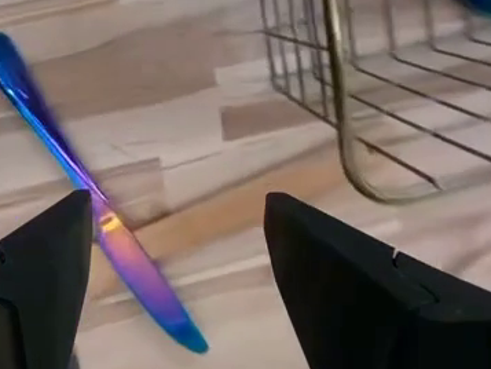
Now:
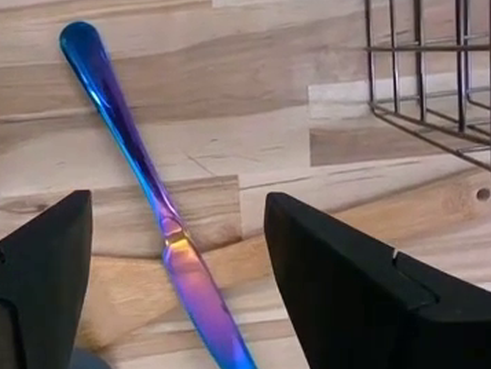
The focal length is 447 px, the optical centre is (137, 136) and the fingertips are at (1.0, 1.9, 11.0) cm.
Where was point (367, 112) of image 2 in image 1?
[270, 87]
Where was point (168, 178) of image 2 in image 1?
[96, 167]
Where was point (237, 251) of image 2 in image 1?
[165, 225]
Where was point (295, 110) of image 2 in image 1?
[204, 93]
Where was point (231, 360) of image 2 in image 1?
[173, 322]
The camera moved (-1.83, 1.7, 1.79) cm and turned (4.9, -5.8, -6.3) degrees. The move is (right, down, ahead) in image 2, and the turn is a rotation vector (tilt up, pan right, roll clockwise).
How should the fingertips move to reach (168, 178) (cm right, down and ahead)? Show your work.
Same point in image 1: (96, 167)
Lens distortion: small
With the camera's turn undone = (96, 167) rotated by (-4.9, 5.8, 6.3) degrees = (136, 203)
Shift in x = 136 - 168 = -32 px
Pixels from centre = 136 - 137 = -1 px
Depth = (focal length * move right - pixels from centre * move ahead) / shift = (447 * (-1.83) - (-1) * 1.79) / (-32) = (-818.01 - (-1.79)) / (-32) = -816.22 / (-32) = 25.5 cm
Right of the camera = (x - centre x) * depth / focal length = (168 - 137) * 25.5 / 447 = 1.8 cm
Down from the camera = (y - centre y) * depth / focal length = (178 - 136) * 25.5 / 447 = 2.4 cm
Offset = (right, down, depth) - fingertips = (1.8, 2.4, 25.5) - (1.0, 1.9, 11.0) = (0.8, 0.5, 14.5) cm
Would the fingertips close on that exact spot? no
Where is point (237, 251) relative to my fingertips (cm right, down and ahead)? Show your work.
Same point in image 1: (165, 225)
Lens distortion: small
With the camera's turn undone = (165, 225) rotated by (-4.9, 5.8, 6.3) degrees = (199, 272)
Shift in x = 199 - 237 = -38 px
Pixels from centre = 199 - 137 = 62 px
Depth = (focal length * move right - pixels from centre * move ahead) / shift = (447 * (-1.83) - 62 * 1.79) / (-38) = (-818.01 - 110.98) / (-38) = -928.99 / (-38) = 24.4 cm
Right of the camera = (x - centre x) * depth / focal length = (237 - 137) * 24.4 / 447 = 5.5 cm
Down from the camera = (y - centre y) * depth / focal length = (251 - 136) * 24.4 / 447 = 6.3 cm
Offset = (right, down, depth) - fingertips = (5.5, 6.3, 24.4) - (1.0, 1.9, 11.0) = (4.5, 4.4, 13.4) cm
Would the fingertips close on that exact spot? no
